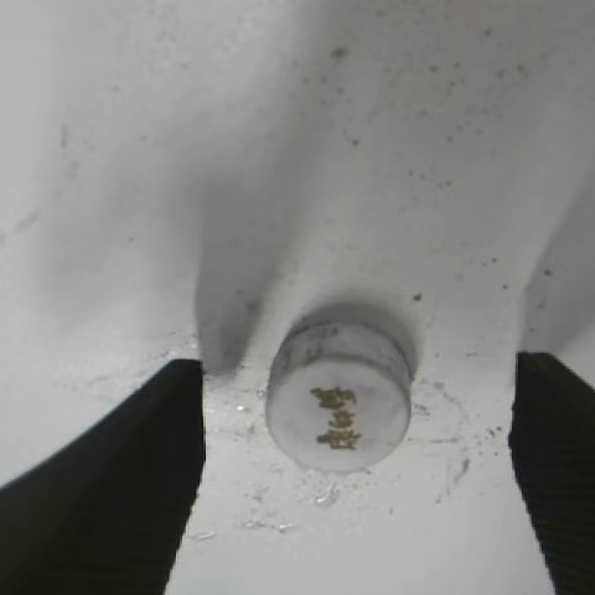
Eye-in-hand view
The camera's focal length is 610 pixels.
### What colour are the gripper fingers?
Black

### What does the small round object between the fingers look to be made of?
Probably plastic

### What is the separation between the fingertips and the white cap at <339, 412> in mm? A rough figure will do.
7mm

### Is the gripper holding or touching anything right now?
No, the jaws are open and not touching anything.

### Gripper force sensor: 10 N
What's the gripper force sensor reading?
The gripper force sensor reads 10 N.

